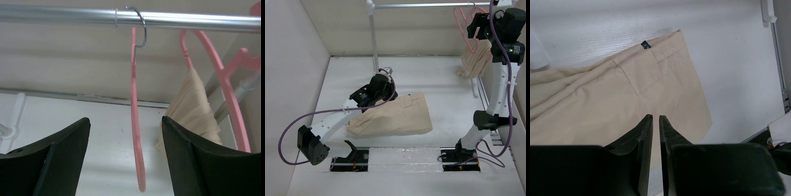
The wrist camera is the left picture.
fingertips → the shiny metal rail seen at x=61, y=14: 5.5 in
the smaller bunched beige garment seen at x=191, y=106 left/right of gripper: right
remaining fingertip advance to the smaller bunched beige garment seen at x=191, y=106: 5.3 in
